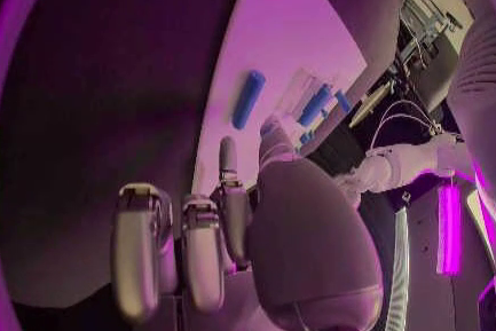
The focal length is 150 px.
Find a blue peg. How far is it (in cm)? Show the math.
Position in the image: (249, 97)
Edges: (235, 126), (259, 73)
Size in the image = √((259 - 235)² + (126 - 73)²) = 58 px
True size ≈ 4.8 cm
Depth = focal length · true size / size in the image = 150 · 4.8 / 58 = 12.4 cm
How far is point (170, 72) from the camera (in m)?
0.080
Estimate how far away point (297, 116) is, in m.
0.221
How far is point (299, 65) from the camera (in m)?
0.155
